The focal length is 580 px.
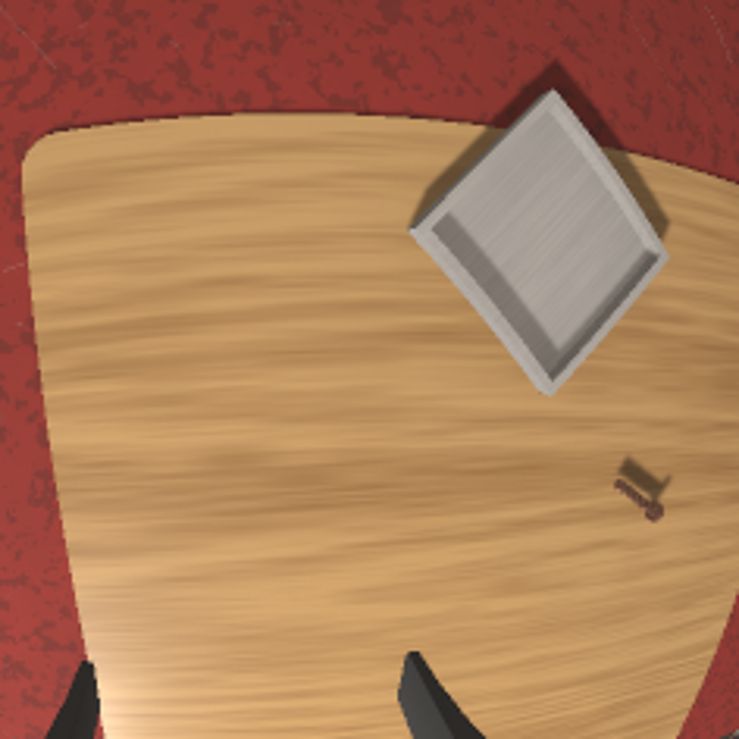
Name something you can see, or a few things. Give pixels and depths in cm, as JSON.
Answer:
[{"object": "tray", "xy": [543, 242], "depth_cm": 25.8}, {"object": "bolt", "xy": [643, 502], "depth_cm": 29.4}]

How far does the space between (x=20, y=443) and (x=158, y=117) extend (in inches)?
5.91

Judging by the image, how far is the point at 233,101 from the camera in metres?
0.218

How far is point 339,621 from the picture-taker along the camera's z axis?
26.7cm

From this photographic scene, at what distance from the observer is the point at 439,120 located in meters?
0.242

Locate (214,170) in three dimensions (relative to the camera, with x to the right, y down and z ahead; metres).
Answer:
(-0.057, -0.081, 0.219)

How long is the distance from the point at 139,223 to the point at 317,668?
0.749 ft

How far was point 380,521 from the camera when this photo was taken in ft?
0.861

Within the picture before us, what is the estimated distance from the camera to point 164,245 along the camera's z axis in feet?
0.716

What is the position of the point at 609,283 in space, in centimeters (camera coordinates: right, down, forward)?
(11.8, -4.5, 27.1)

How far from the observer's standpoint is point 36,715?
0.770 ft

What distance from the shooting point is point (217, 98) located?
21.6 cm

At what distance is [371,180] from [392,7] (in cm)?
8.3

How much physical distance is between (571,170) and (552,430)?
122mm

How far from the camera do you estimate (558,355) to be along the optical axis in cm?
26.9
